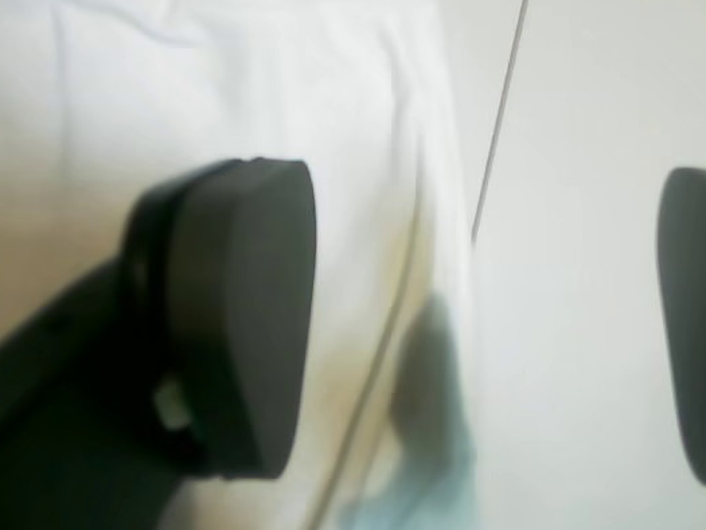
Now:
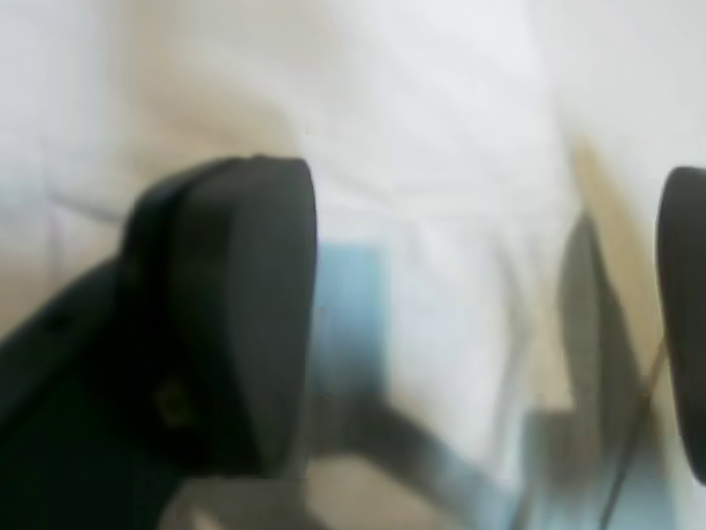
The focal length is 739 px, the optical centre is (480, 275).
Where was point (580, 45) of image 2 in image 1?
out of view
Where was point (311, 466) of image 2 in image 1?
hidden
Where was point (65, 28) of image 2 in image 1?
out of view
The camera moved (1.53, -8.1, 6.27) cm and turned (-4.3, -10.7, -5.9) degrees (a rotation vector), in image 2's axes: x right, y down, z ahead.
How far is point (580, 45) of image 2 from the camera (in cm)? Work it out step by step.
Same point in image 1: out of view, so can't triangulate
Depth ≈ 14.8 cm
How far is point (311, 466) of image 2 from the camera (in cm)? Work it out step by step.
Same point in image 1: hidden, so can't triangulate
Depth ≈ 14.4 cm
